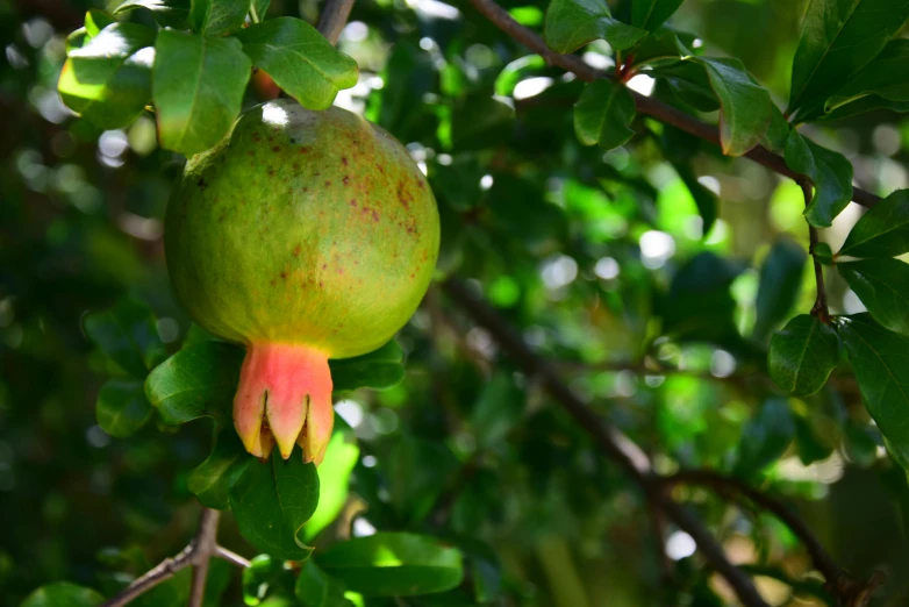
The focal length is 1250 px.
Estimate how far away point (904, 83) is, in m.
0.338
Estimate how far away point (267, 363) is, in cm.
32.6
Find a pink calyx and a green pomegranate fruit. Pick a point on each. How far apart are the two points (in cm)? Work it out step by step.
Pink calyx: pixel (284, 400), depth ~ 32.0 cm
Green pomegranate fruit: pixel (301, 257), depth ~ 30.9 cm
Offset in the image plane ~ 3.7 cm
Depth offset = 32.0 - 30.9 = 1.1 cm
Total distance = sqrt(offset in the image plane**2 + depth offset**2) = sqrt(3.7**2 + 1.1**2) = 3.9 cm
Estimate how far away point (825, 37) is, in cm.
34.4
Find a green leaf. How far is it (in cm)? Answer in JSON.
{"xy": [393, 564], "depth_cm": 39.0}
